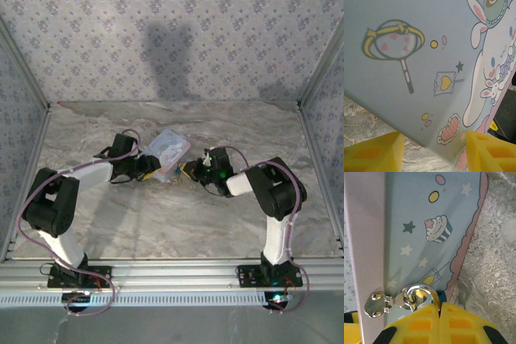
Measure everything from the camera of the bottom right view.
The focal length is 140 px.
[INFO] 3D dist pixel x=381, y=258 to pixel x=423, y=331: 4.1 cm
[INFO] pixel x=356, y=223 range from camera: 6.1 cm
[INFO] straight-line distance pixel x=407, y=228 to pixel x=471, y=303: 7.2 cm
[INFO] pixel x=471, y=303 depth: 10.4 cm
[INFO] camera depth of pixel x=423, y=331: 6.1 cm
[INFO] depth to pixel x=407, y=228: 7.4 cm
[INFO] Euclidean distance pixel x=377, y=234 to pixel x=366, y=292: 3.4 cm
